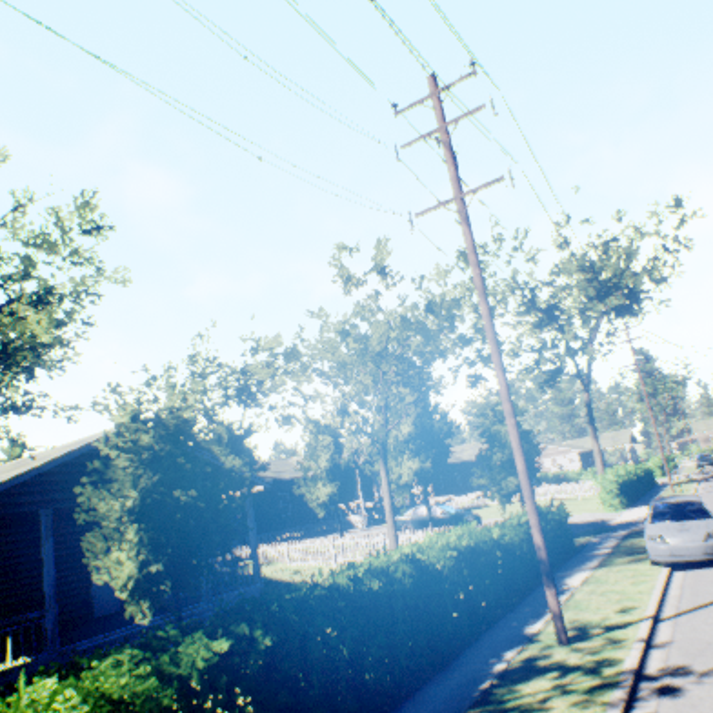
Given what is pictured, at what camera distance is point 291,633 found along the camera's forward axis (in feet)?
24.9

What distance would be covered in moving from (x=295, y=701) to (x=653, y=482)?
4961cm

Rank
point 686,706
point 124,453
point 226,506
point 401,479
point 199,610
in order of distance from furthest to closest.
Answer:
point 401,479
point 199,610
point 226,506
point 124,453
point 686,706

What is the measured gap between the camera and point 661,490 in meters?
42.1

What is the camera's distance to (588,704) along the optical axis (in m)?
7.44

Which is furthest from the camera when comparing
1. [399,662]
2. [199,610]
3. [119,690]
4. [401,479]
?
[401,479]

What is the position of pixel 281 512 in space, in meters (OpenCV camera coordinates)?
(-5.27, 11.11, 41.15)

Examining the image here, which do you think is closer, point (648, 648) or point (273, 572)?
point (648, 648)

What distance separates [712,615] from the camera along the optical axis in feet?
34.4

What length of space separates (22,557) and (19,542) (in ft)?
1.58

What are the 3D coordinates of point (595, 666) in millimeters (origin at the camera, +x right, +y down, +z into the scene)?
(3709, 4825, 8771)

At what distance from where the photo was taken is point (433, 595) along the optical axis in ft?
35.4

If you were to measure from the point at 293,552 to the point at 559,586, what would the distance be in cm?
1580

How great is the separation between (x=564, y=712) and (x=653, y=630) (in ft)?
13.4

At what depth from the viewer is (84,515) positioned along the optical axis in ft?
39.6

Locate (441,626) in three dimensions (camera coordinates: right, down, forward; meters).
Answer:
(1.62, 5.17, 10.91)

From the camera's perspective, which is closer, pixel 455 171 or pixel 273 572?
pixel 455 171

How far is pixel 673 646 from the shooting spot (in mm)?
9301

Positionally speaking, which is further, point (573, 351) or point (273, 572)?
point (573, 351)

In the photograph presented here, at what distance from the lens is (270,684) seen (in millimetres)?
7042

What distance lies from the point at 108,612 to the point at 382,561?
1476 centimetres

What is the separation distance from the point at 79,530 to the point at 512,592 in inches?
597

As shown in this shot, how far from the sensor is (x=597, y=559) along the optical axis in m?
18.2
